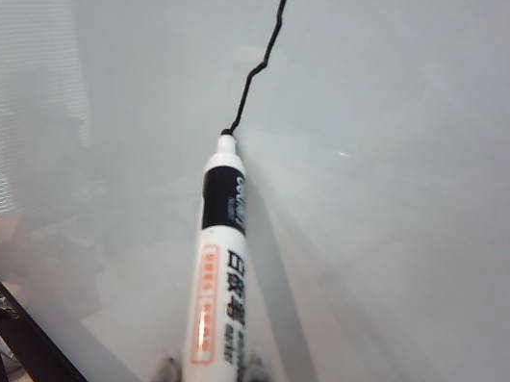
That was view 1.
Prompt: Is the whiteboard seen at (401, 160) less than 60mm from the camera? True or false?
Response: False

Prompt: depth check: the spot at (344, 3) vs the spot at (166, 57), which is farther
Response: spot at (166, 57)

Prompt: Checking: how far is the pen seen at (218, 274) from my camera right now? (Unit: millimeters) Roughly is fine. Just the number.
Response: 114

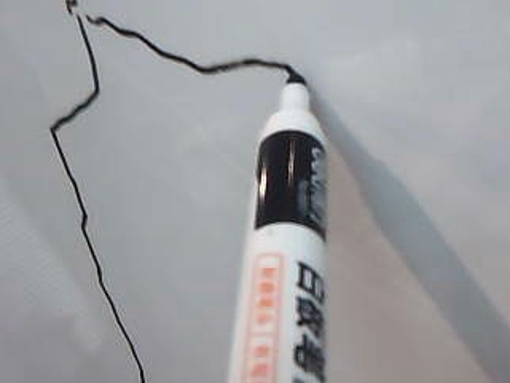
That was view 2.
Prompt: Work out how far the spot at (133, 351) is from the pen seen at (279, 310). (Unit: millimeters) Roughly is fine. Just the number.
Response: 222

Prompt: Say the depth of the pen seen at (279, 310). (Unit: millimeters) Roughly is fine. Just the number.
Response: 110

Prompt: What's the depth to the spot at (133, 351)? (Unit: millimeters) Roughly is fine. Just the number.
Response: 319

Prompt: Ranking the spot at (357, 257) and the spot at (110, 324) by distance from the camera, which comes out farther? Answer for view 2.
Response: spot at (110, 324)

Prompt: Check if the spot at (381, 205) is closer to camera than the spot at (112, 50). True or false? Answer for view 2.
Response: True

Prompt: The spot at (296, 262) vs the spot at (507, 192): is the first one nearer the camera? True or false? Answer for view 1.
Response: False

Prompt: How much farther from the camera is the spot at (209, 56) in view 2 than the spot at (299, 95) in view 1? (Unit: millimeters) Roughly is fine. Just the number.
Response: 49

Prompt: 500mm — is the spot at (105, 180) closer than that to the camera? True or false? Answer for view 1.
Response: True

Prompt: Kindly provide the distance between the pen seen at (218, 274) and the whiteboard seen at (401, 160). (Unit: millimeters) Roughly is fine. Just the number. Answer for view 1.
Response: 64

